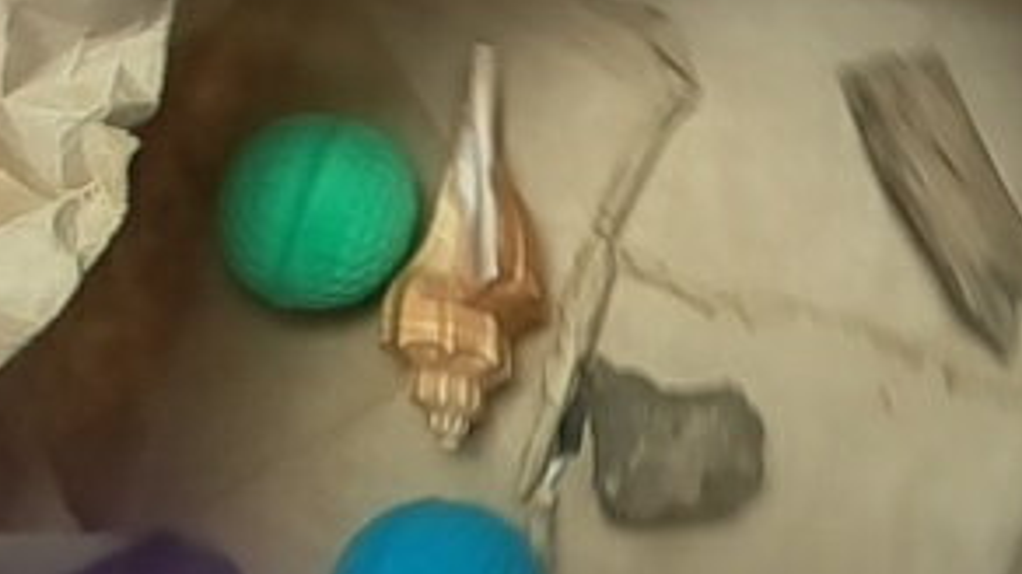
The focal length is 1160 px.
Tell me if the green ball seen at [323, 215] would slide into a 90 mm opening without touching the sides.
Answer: yes
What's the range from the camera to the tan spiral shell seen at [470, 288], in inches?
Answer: 9.0 in
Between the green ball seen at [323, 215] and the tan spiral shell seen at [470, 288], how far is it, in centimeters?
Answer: 3.2 cm
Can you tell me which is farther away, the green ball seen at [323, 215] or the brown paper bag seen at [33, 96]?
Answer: the green ball
